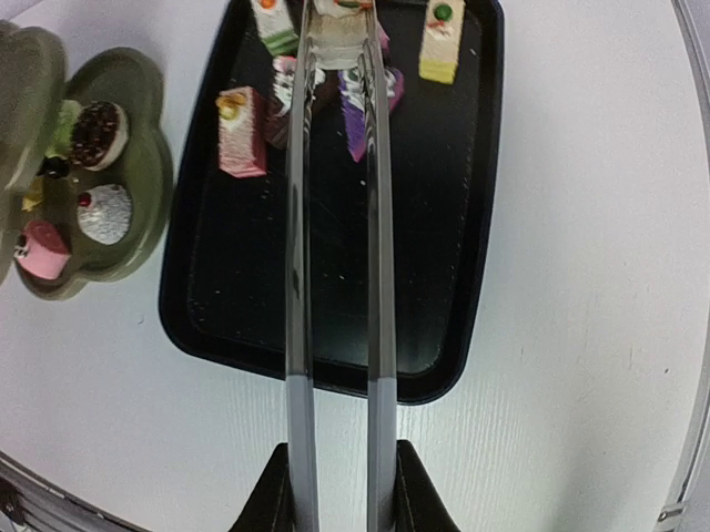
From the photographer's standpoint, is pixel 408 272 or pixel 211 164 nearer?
pixel 408 272

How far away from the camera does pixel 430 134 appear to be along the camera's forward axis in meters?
0.277

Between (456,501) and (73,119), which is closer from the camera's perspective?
(456,501)

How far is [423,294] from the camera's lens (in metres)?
0.277

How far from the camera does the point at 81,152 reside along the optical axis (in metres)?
0.292

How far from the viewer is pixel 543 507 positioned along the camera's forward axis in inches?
10.19

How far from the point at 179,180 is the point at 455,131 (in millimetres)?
222

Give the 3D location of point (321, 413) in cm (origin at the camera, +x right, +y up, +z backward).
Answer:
(-2.1, -11.8, -29.0)

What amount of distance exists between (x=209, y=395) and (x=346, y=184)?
21.2 centimetres

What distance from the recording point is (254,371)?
273mm

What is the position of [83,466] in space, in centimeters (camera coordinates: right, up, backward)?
(-31.0, -23.5, -33.2)

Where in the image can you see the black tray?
(444, 223)

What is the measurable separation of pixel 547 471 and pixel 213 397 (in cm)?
29.4

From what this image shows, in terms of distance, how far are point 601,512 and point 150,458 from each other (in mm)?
442

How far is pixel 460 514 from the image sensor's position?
271 millimetres

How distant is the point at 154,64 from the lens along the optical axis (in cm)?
31.5

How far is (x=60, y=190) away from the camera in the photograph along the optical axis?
1.075 feet

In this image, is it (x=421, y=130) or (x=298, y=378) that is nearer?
(x=298, y=378)
